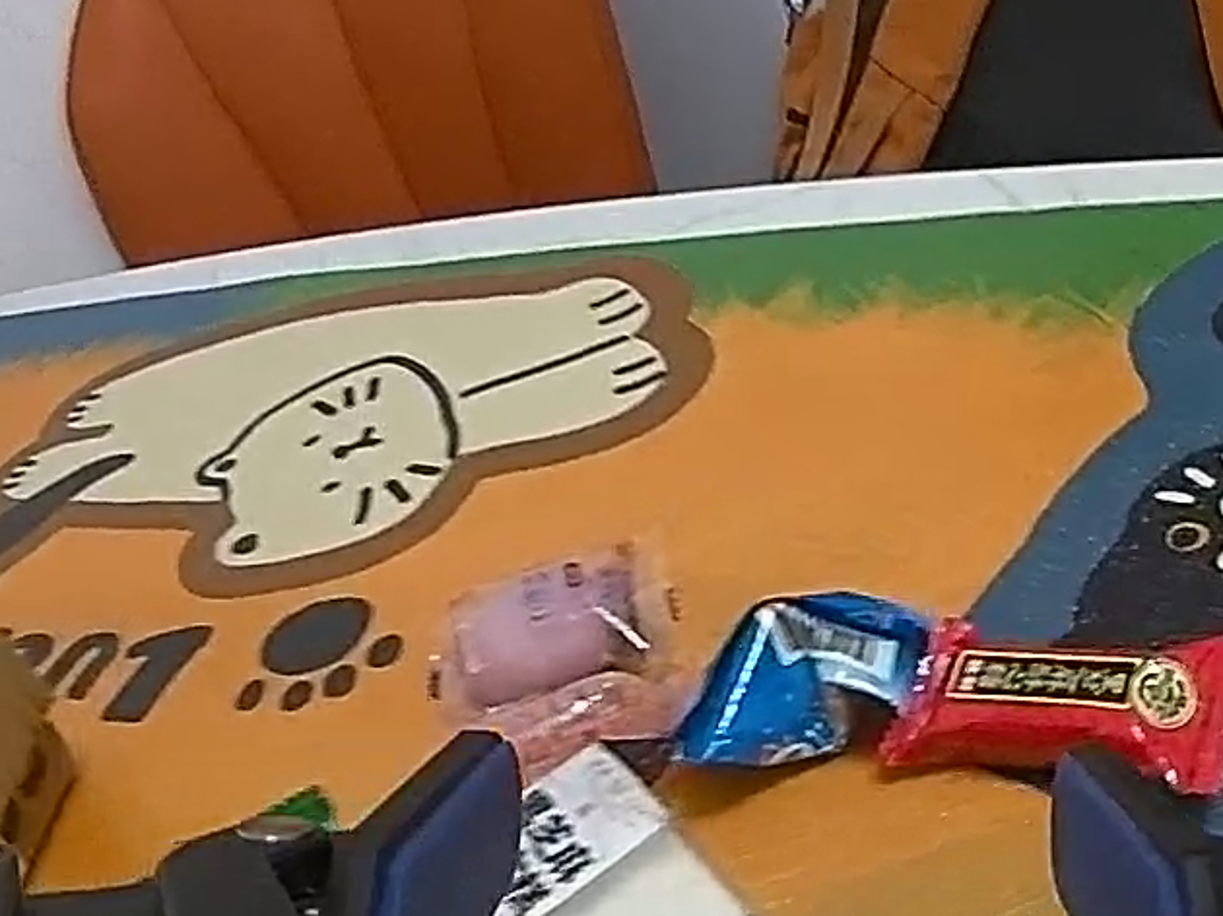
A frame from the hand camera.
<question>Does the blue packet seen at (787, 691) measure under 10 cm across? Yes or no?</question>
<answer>yes</answer>
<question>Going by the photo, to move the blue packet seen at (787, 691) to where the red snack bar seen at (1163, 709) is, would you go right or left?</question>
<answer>right</answer>
